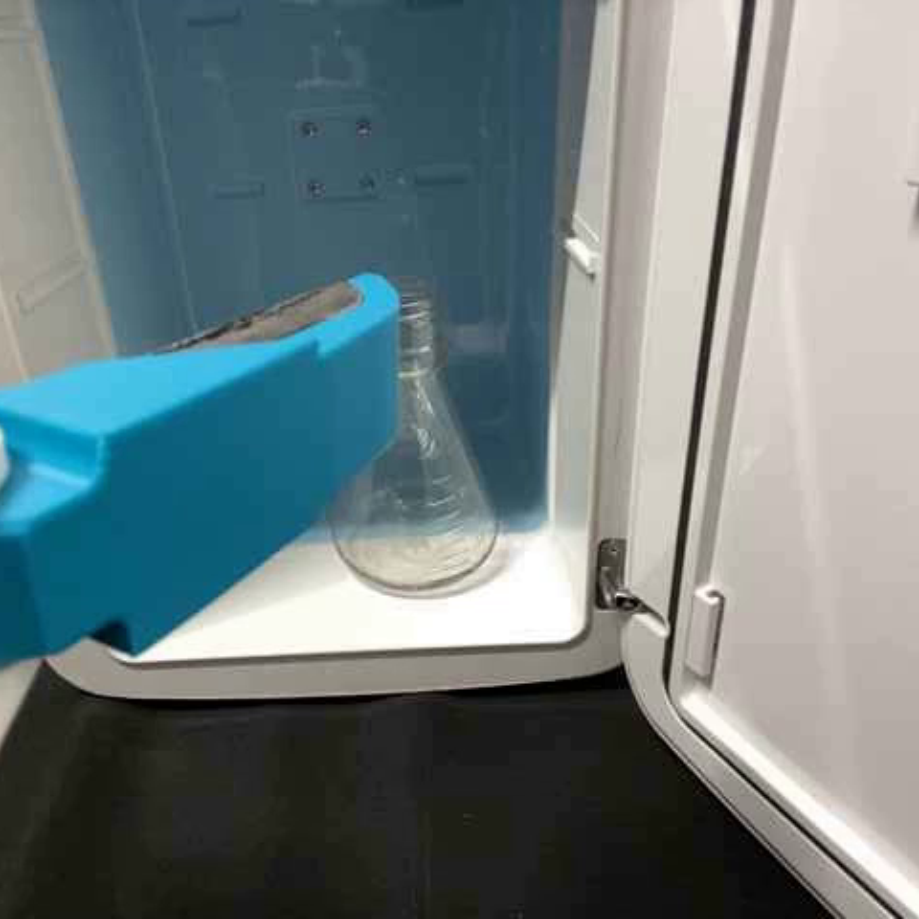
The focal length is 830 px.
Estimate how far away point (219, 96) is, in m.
0.374
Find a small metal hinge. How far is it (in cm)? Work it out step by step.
Pixel: (613, 594)
Edges: (618, 538), (618, 609)
Span in the image = 609 − 538 = 71 px
Physical span ≈ 2.8 cm
Distance from the camera = focal length × physical span / span in the image = 830 × 2.8 / 71 = 32.7 cm
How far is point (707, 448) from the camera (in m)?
0.270
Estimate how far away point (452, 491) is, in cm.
43.3
